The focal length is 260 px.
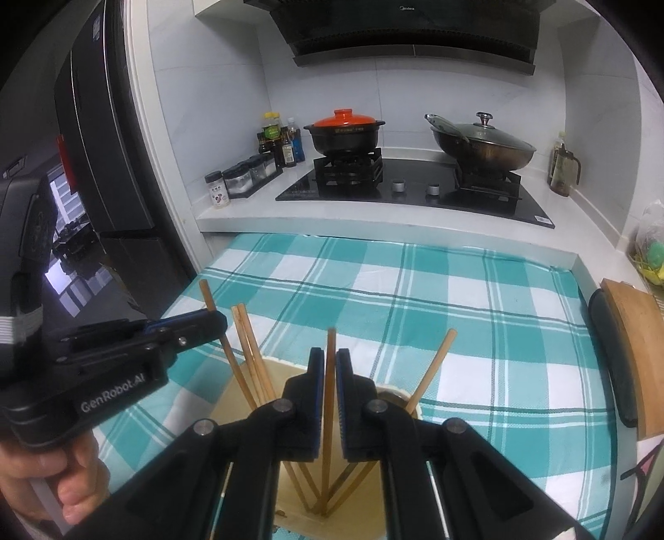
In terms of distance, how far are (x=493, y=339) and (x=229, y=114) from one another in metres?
0.98

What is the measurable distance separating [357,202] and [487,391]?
19.23 inches

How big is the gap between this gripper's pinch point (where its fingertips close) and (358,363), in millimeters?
220

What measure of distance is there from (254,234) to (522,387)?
65.9 cm

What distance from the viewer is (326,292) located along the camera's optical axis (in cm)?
44.7

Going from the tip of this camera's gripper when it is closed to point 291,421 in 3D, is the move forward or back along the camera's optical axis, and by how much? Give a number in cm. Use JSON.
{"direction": "back", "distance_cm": 5.5}

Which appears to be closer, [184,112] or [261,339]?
[261,339]

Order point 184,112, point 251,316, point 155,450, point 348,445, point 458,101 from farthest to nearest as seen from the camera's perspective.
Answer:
point 458,101 → point 184,112 → point 251,316 → point 155,450 → point 348,445

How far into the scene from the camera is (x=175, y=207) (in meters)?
0.61

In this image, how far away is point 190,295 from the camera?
498 mm

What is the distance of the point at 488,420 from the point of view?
9.26 inches

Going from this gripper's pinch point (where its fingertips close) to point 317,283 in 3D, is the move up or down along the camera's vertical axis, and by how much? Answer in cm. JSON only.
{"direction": "up", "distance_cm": 4.4}

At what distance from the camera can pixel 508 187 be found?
20.81 inches

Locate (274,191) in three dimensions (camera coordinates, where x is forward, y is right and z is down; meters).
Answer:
(0.736, -0.163, -0.295)

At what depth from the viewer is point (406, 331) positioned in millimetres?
361

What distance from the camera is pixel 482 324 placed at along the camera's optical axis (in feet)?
1.12

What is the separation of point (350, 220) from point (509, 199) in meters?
0.46

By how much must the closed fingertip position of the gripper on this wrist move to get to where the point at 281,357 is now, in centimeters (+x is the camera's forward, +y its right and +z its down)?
(22.7, -6.8, 6.6)

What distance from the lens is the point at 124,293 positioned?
1583mm

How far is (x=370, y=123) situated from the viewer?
60.4cm

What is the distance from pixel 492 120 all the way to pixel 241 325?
1037mm

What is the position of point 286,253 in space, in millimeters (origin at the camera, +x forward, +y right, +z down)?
(553, -89, -75)

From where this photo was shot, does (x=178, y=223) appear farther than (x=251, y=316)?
Yes

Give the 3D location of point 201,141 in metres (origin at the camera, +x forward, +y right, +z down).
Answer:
(0.625, -0.389, -0.449)

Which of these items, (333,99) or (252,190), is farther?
(333,99)

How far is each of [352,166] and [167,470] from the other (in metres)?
0.77

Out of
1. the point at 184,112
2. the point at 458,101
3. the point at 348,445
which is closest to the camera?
the point at 348,445
